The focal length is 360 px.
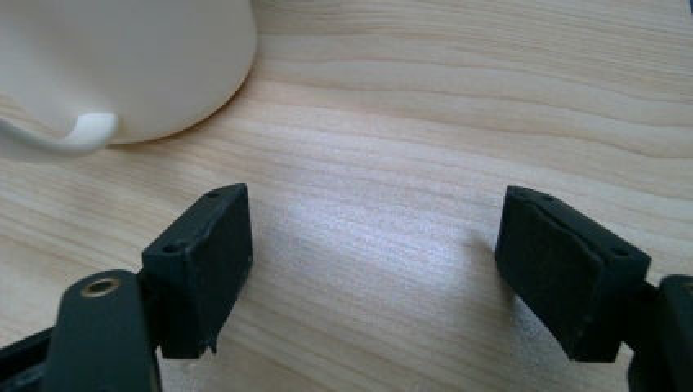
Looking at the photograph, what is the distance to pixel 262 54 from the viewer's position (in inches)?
5.66

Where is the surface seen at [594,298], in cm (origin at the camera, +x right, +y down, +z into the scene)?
(4.3, 1.8, 6.1)

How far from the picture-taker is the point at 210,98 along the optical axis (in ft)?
0.384

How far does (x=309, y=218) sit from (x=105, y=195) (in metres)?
0.067

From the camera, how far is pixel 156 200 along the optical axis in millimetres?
113

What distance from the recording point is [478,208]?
112 mm

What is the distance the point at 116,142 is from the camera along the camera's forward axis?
0.112 meters

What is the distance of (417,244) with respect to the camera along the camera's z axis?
0.107 meters

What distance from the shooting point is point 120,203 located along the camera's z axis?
113mm

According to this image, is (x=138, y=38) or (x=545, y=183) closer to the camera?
(x=138, y=38)

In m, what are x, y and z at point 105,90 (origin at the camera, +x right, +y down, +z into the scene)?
(-0.065, -0.029, 0.096)

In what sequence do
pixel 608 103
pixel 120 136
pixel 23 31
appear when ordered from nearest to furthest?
1. pixel 23 31
2. pixel 120 136
3. pixel 608 103

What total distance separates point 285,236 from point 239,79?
59 millimetres

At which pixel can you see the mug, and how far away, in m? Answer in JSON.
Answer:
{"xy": [123, 56], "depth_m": 0.092}

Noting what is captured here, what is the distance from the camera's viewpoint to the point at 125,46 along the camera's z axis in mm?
90

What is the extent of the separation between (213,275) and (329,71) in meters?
0.098

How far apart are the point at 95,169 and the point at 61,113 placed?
0.079 ft

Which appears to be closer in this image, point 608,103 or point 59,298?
point 59,298
